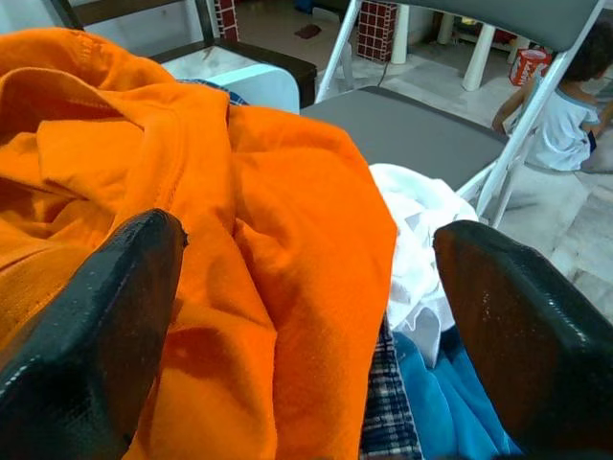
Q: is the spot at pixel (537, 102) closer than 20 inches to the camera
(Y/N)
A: N
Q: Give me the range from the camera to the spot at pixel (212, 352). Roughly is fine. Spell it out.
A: four inches
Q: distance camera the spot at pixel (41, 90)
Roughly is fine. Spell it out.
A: seven inches
